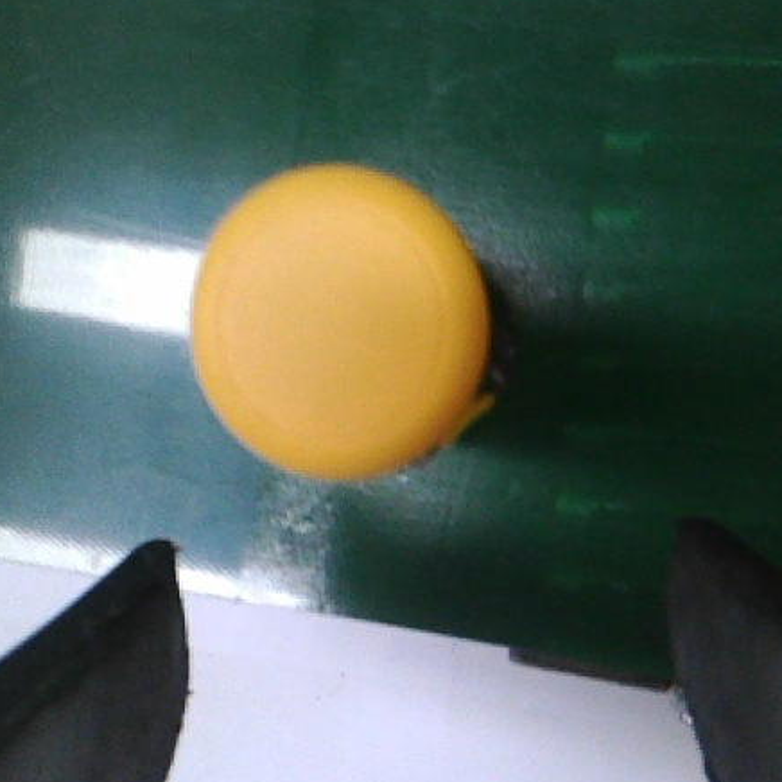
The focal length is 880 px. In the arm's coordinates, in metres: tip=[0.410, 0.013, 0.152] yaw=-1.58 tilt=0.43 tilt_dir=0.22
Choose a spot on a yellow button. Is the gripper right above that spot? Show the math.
Yellow button: at (341, 323)
Spot straight below the gripper: (470, 530)
Error right in the picture: about -0.009 m
Error up in the picture: about 0.036 m
Picture right, in the arm's axes = (cos(yaw), sin(yaw)) = (cos(-1.58), sin(-1.58)) = (-0.009, -1.000)
Picture up, in the arm's axes = (-sin(yaw), cos(yaw)) = (1.000, -0.009)
Move = error right * picture right + error up * picture up = -0.009 * (-0.009, -1.000) + 0.036 * (1.000, -0.009) = (0.036, 0.009) m
Target = tip + move = (0.410, 0.013) + (0.036, 0.009) = (0.446, 0.022) m
Distance to move = sqrt(0.036^2 + 0.009^2) = 0.037 m
Lined up (within 0.02 m)? 0.037 >= 0.02, so no
